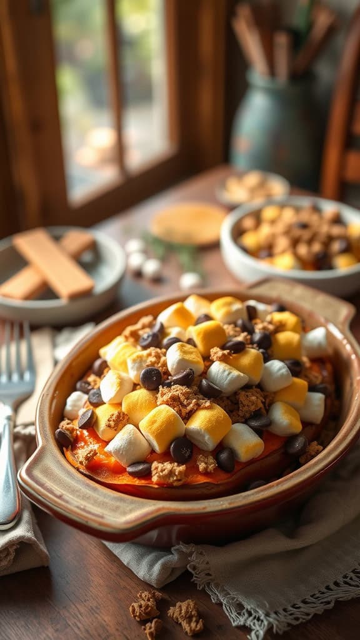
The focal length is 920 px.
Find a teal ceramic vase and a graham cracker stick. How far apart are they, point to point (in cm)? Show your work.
Teal ceramic vase: pixel (279, 130), depth ~ 142.5 cm
Graham cracker stick: pixel (53, 264), depth ~ 98.6 cm
Offset across the image ~ 37.2 cm
Depth offset = 142.5 - 98.6 = 43.9 cm
Distance = sqrt(offset across the image**2 + depth offset**2) = sqrt(37.2**2 + 43.9**2) = 57.5 cm
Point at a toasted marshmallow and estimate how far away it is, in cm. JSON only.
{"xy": [161, 427], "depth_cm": 71.8}
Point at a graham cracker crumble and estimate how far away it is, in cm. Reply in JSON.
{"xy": [182, 399], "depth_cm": 73.6}
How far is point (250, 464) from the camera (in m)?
0.731
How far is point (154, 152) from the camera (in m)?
1.705
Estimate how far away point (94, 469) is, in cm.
72.6
